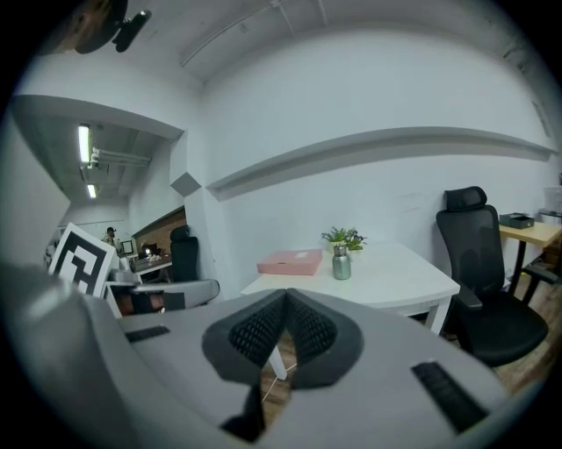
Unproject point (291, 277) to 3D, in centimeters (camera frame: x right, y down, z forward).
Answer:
(2.8, 25.6, 60.5)

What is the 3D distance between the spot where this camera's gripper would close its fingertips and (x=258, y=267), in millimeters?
645

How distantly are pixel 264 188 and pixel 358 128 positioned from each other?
2.689 ft

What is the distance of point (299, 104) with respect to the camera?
761mm

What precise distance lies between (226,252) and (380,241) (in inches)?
54.49

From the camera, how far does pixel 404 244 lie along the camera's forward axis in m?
0.737

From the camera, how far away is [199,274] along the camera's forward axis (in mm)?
1300

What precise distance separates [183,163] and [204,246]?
2.789 ft

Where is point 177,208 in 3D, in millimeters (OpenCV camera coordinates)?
(-1457, -215, 1500)

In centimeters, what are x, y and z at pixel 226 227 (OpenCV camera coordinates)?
(-61.9, 3.7, 131.6)

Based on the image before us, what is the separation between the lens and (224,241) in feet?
4.262

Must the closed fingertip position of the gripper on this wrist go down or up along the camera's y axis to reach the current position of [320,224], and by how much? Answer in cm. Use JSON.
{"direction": "up", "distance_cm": 4.7}

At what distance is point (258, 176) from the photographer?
110.8 centimetres

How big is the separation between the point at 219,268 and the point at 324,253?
1.017m

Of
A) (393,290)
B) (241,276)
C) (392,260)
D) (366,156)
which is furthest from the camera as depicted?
(241,276)

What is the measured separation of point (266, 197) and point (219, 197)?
0.585 m

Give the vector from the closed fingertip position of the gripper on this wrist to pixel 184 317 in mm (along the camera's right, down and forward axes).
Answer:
(-49, -1, -53)

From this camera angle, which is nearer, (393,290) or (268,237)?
(393,290)

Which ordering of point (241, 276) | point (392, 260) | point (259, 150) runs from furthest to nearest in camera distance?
point (241, 276) → point (259, 150) → point (392, 260)

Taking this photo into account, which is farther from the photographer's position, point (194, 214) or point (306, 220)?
point (194, 214)

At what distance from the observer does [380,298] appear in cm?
30.8

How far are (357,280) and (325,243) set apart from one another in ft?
1.680

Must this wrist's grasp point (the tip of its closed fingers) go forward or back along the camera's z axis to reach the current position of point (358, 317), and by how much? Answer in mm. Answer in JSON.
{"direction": "back", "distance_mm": 47}

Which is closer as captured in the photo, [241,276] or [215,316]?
[215,316]

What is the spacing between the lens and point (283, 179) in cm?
102.6

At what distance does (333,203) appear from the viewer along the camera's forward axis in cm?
90.4

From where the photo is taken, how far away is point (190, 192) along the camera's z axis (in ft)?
4.020
